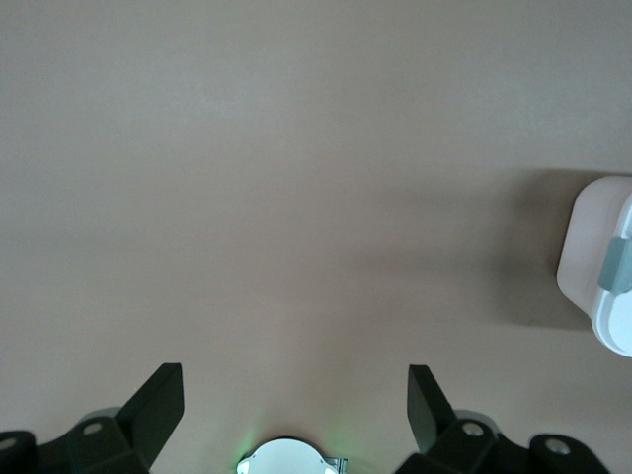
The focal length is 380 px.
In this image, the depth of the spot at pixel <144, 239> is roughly 0.610 m.
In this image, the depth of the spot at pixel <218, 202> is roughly 0.591 m.
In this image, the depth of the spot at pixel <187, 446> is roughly 0.714 m.
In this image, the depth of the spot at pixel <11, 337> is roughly 0.664 m.
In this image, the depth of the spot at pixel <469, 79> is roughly 0.534 m.
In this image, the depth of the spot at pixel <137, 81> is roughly 0.548 m.
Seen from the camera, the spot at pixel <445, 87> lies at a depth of 0.538 m.
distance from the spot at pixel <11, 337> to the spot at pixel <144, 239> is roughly 0.316 m
